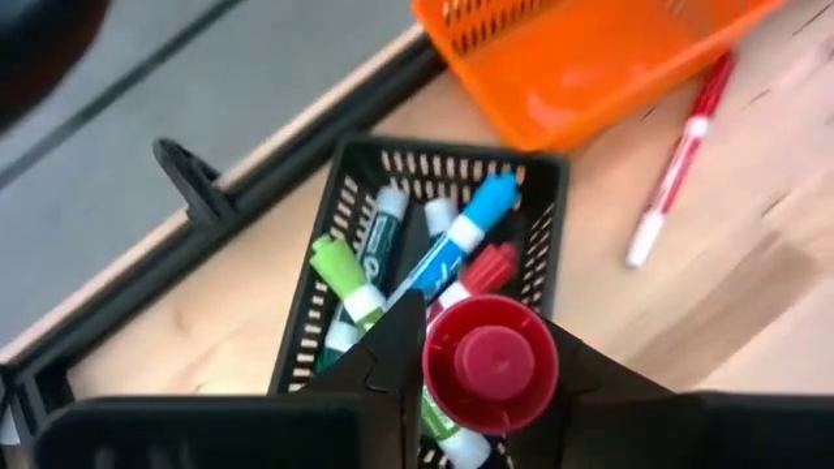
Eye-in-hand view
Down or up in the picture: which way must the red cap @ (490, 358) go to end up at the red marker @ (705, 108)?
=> up
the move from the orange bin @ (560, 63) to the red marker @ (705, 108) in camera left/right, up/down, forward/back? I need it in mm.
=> right 68mm, down 37mm and back 32mm
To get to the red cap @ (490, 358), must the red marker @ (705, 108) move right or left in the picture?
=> left
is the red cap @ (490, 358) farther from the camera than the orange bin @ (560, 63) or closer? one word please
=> closer
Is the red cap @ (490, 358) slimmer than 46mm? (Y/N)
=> Y
